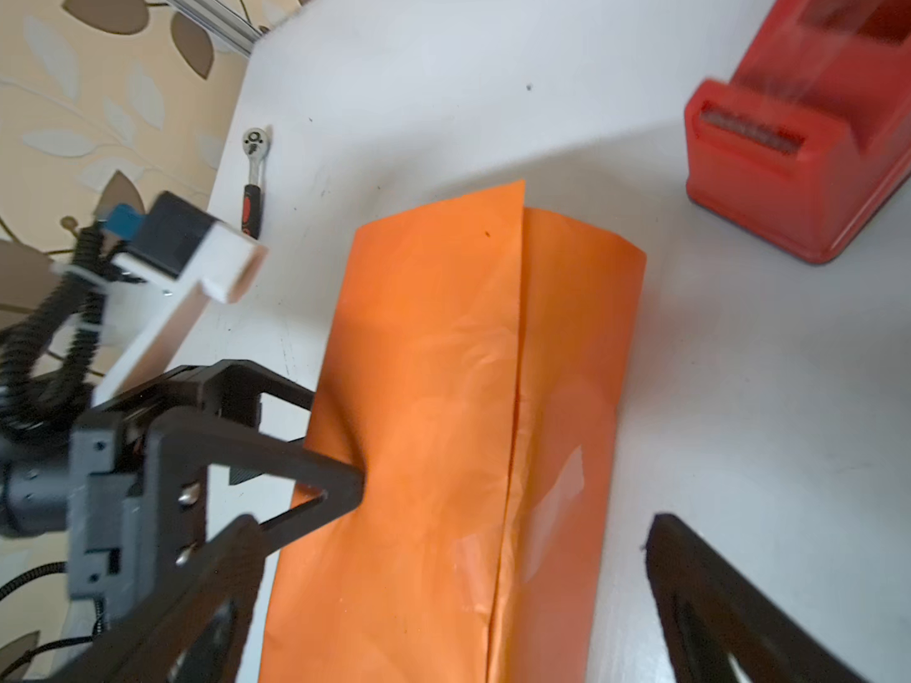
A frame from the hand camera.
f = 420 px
Q1. Compute the distance between the fingertips and the red tape dispenser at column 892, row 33. Report lengths in centimetres. No need to be exact. Write numbers in words.
A1. eighteen centimetres

